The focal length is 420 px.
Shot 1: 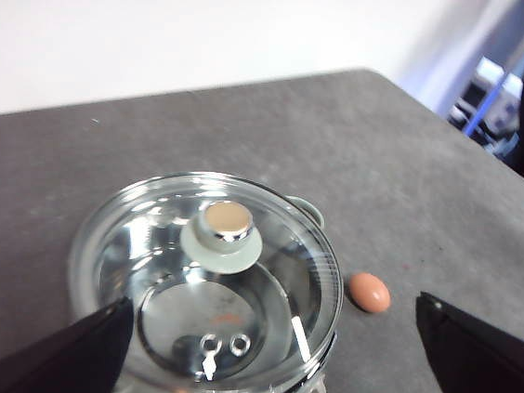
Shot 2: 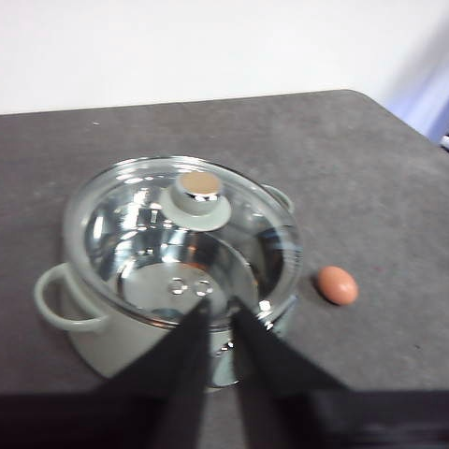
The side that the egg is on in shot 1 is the right.
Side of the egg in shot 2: right.
